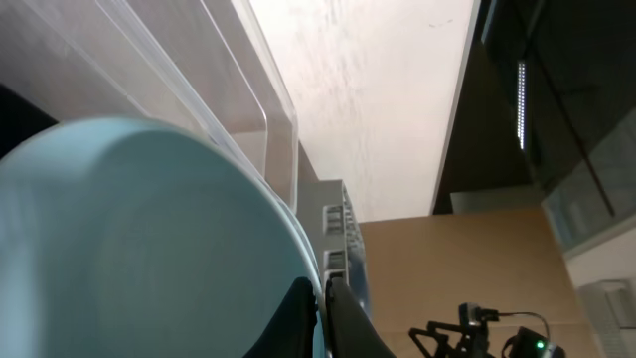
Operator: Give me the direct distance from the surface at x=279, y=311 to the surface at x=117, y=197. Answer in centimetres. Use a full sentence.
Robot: The distance from the surface at x=279, y=311 to the surface at x=117, y=197 is 8.7 cm.
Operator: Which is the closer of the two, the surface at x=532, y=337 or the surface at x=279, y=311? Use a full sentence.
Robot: Between the surface at x=532, y=337 and the surface at x=279, y=311, the lens is nearest to the surface at x=279, y=311.
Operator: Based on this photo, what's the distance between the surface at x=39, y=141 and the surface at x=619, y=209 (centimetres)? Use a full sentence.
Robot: The actual distance between the surface at x=39, y=141 and the surface at x=619, y=209 is close to 176.5 cm.
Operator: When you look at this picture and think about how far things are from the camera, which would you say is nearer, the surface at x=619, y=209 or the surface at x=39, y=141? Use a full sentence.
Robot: Of the surface at x=619, y=209 and the surface at x=39, y=141, the shallower in depth is the surface at x=39, y=141.
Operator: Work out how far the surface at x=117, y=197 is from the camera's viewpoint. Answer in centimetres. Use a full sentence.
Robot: The scene depth at the surface at x=117, y=197 is 12.1 cm.
